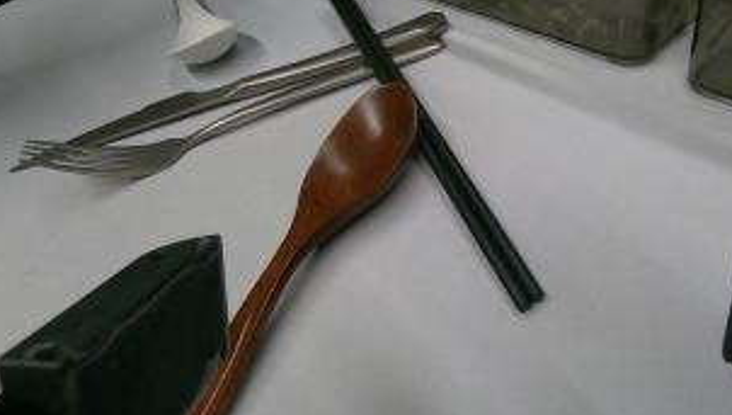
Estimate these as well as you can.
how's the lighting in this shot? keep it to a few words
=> fairly dim, with soft shadows
What depth does the camera see the fork at pixel (153, 154) at?
=> 25.6 centimeters
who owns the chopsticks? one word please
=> unknown
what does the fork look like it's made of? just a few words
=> shiny metal, probably steel
